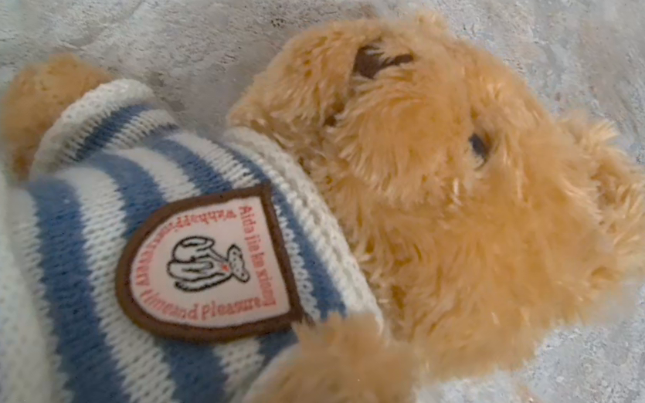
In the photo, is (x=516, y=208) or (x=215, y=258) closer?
(x=215, y=258)

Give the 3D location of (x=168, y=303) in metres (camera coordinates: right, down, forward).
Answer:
(-0.032, 0.019, 0.117)

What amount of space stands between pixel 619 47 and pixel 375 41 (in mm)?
210

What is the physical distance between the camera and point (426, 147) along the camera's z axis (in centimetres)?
15.0

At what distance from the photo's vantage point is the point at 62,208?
0.410 feet

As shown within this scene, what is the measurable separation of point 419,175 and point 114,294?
0.271 feet

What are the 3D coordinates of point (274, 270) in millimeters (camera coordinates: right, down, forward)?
(-11, 14, 125)

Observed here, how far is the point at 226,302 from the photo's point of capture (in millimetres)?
120

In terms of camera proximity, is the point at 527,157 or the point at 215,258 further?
the point at 527,157

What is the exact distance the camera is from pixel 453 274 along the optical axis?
0.148m

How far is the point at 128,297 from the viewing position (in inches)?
4.59

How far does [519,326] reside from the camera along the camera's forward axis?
0.154 metres

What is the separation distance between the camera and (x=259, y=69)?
22.8cm

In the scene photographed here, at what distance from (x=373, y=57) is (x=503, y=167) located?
5.2 cm

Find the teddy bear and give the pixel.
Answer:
(450, 202)

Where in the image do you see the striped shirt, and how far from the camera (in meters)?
[64, 282], 0.116 meters

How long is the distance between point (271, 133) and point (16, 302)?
77 mm

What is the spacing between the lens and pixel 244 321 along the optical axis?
119mm

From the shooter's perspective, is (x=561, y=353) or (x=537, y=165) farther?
(x=561, y=353)
